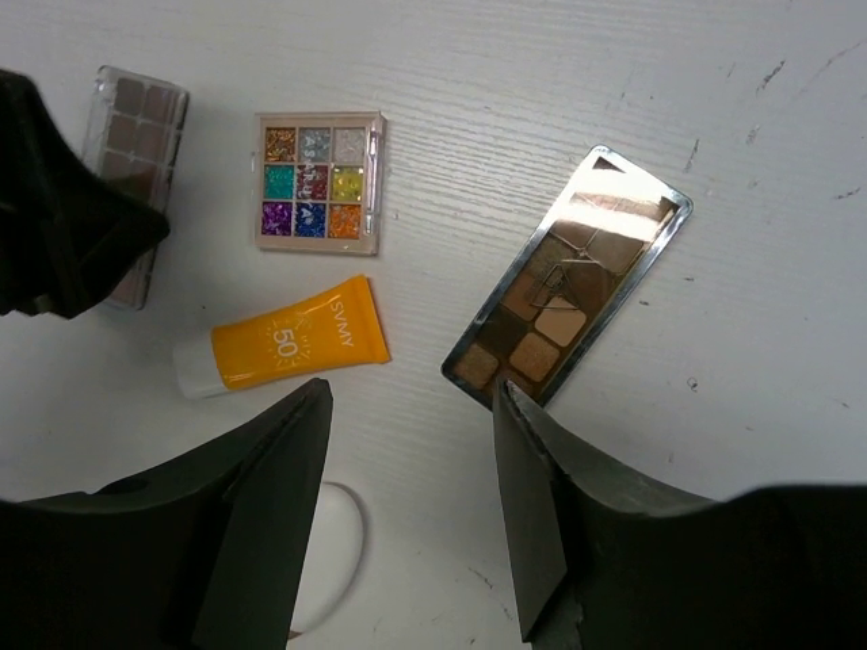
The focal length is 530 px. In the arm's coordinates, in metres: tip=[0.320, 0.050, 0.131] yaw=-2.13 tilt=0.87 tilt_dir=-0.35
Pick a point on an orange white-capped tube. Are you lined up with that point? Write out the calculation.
Orange white-capped tube: pixel (332, 331)
Spot straight below the gripper: (478, 356)
Offset right in the image ≈ -0.073 m
Offset up in the image ≈ 0.012 m
Image right, in the arm's axes = (cos(yaw), sin(yaw)) = (cos(-2.13), sin(-2.13)) = (-0.531, -0.848)
Image up, in the arm's axes = (-sin(yaw), cos(yaw)) = (0.848, -0.531)
Move = offset right × image right + offset up × image up = -0.073 × (-0.531, -0.848) + 0.012 × (0.848, -0.531) = (0.049, 0.056) m
New position = tip + move = (0.320, 0.050) + (0.049, 0.056) = (0.369, 0.106) m
Distance to move = √(0.049² + 0.056²) = 0.074 m
Lined up (within 0.02 m)? 0.074 ≥ 0.02, so no
